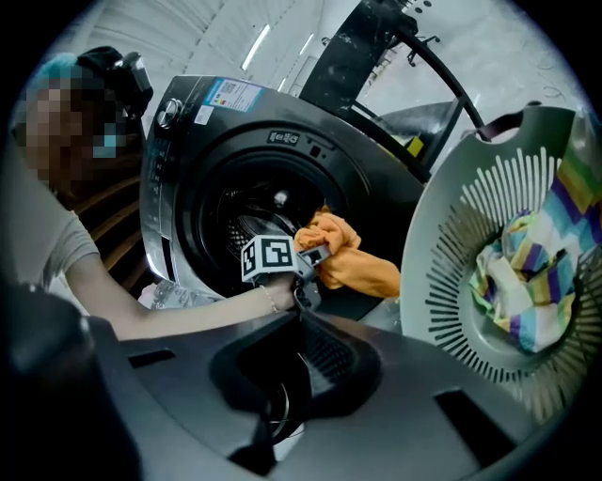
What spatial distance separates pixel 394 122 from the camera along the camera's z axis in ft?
2.05

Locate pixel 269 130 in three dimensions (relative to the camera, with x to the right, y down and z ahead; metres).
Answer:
(-0.062, -0.208, 0.220)

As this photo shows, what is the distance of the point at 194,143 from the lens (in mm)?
203

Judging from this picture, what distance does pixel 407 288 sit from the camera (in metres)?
0.16

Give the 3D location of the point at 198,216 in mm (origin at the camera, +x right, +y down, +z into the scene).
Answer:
(-241, -58, 282)

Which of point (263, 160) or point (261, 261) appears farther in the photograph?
point (263, 160)

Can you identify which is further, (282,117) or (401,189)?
(401,189)

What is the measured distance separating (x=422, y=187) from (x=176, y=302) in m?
1.25

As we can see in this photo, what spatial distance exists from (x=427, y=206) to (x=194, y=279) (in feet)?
1.82

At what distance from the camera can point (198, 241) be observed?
12.10 inches

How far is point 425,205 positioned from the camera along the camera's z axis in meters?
0.16

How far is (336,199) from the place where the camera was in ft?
0.98

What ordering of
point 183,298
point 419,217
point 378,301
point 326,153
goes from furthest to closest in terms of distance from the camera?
point 183,298
point 378,301
point 326,153
point 419,217

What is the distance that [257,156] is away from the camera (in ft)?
0.80

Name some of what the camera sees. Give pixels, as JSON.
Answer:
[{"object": "round grey laundry basket", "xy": [442, 215]}, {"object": "garment", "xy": [353, 258]}]

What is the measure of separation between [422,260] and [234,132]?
384 millimetres

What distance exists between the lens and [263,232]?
79.4 cm

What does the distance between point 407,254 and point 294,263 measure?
168 millimetres
